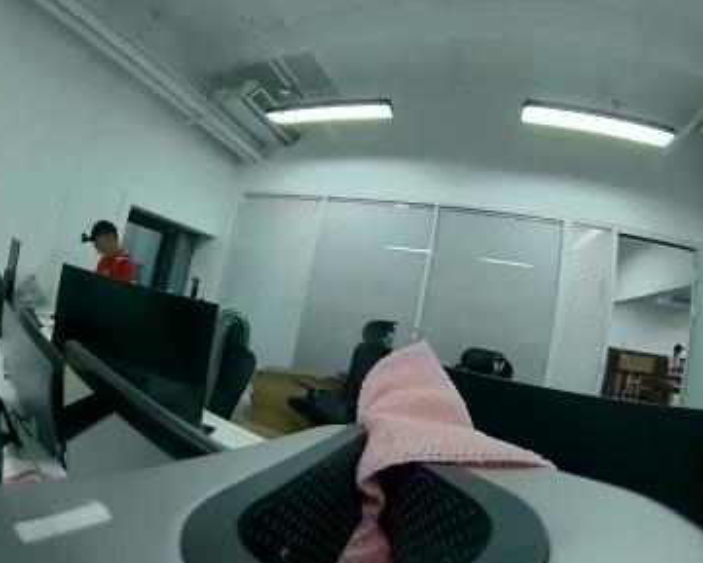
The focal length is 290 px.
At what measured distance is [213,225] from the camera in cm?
347.2

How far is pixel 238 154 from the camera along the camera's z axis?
359.0 cm

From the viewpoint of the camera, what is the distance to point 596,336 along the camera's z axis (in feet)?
6.445

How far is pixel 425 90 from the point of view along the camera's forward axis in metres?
2.774

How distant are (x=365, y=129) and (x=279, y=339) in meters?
2.461

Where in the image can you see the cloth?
[407, 402]

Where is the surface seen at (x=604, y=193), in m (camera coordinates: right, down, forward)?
(2.299, -0.824, 2.069)

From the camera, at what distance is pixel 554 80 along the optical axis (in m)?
2.050

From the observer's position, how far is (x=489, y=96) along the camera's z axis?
2559mm

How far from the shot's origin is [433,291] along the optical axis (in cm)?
252.5

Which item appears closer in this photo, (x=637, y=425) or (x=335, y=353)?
(x=637, y=425)

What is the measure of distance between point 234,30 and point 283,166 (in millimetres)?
1557

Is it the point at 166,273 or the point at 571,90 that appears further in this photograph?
the point at 166,273

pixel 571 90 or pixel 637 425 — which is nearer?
pixel 637 425

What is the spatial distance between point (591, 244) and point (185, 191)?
13.506 ft

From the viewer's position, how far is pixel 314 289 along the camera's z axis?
9.657 ft

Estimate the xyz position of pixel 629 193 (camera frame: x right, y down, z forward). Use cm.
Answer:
(255.0, -83.4, 197.0)

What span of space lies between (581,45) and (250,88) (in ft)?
9.895
